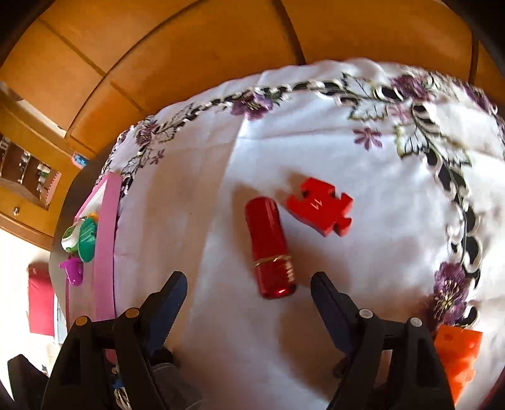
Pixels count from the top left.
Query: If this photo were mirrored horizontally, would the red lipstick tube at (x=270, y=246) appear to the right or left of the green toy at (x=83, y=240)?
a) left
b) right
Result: a
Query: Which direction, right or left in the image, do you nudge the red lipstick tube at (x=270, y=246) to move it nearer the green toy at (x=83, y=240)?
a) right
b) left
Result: b
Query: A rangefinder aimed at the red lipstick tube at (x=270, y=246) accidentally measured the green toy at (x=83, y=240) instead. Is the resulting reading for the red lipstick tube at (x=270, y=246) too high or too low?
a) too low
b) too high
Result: b
